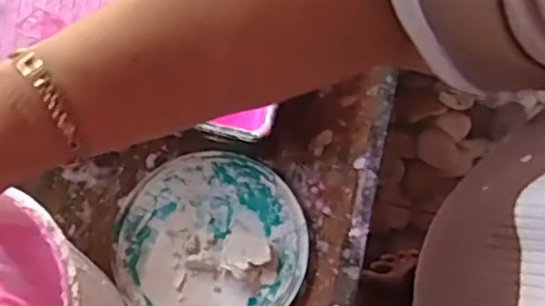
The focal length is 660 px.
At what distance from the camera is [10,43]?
56.2cm

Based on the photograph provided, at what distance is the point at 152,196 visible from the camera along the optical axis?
0.555 metres

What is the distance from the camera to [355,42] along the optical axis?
30.1 centimetres

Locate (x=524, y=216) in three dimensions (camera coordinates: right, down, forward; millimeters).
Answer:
(95, 24, 258)

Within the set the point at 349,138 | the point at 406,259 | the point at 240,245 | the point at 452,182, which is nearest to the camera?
the point at 240,245

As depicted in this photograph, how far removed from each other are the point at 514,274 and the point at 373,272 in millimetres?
937

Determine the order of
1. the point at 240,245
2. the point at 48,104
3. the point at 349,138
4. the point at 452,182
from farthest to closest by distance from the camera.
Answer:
the point at 452,182
the point at 349,138
the point at 240,245
the point at 48,104

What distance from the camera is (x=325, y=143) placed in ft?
1.901

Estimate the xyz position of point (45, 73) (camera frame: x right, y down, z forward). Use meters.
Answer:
(-0.089, -0.031, 0.253)

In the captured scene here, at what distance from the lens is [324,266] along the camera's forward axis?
1.775 ft

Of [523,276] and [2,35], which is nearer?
[523,276]

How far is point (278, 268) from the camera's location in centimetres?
53.3

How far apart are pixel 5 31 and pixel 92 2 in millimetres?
80

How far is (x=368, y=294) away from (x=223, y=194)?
0.689 meters

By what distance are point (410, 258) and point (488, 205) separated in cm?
93.9

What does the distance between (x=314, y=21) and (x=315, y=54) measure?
0.018m

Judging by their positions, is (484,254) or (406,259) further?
(406,259)

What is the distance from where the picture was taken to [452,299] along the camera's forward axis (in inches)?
11.37

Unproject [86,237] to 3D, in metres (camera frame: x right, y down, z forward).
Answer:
(-0.155, 0.070, 0.547)

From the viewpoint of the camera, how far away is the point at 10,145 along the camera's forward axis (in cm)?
25.0

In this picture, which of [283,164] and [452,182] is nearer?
[283,164]

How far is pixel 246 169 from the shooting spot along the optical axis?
0.564 meters

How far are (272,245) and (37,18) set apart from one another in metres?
0.286
